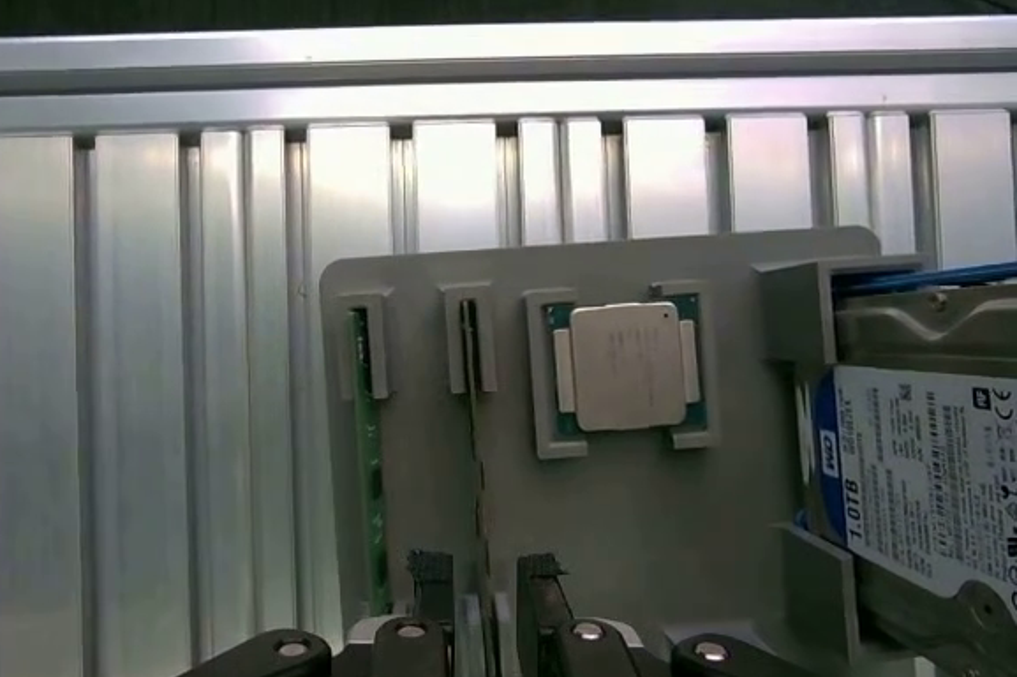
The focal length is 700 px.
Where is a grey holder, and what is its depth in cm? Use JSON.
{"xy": [647, 538], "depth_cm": 25.0}
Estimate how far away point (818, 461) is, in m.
0.233
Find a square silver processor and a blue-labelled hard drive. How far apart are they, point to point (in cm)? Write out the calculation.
Square silver processor: pixel (628, 365), depth ≈ 23.9 cm
Blue-labelled hard drive: pixel (929, 492), depth ≈ 18.2 cm
Offset across the image ≈ 7.2 cm
Depth offset = 23.9 - 18.2 = 5.7 cm
Distance = sqrt(offset across the image^2 + depth offset^2) = sqrt(7.2^2 + 5.7^2) = 9.2 cm
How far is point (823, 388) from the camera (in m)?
0.228
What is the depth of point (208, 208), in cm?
26.0
